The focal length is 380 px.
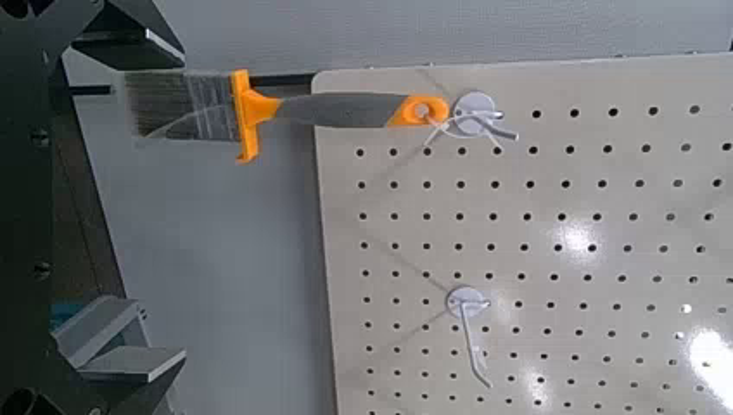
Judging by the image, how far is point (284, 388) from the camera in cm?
45.9

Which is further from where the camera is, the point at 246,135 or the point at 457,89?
the point at 457,89

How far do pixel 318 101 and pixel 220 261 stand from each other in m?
0.247

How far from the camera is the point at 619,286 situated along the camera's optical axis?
0.335 m

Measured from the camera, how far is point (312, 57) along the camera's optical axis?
33.4 cm

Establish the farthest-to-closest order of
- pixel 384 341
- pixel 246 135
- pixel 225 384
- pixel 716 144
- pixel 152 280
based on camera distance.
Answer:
1. pixel 225 384
2. pixel 152 280
3. pixel 384 341
4. pixel 716 144
5. pixel 246 135

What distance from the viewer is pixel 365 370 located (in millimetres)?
399

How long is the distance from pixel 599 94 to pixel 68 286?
1.738 feet

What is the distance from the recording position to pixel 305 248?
39.5cm

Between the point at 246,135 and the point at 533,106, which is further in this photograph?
the point at 533,106

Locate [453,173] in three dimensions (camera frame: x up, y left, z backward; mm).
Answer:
(33, -73, -322)

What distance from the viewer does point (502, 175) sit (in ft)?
1.042

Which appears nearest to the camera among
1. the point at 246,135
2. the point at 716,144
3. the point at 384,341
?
the point at 246,135

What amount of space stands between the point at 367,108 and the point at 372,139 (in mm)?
79

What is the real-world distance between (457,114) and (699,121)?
18.3 cm

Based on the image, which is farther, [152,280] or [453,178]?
[152,280]

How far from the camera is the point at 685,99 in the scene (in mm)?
283

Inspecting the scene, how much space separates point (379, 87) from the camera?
309mm

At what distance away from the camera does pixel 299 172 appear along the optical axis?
36.9 cm

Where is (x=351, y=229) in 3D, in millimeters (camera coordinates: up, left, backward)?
(-16, 16, -350)

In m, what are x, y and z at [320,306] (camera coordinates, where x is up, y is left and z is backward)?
(-0.105, 0.053, -0.415)

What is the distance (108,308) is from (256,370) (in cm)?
24.5

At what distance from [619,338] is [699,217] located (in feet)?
0.420
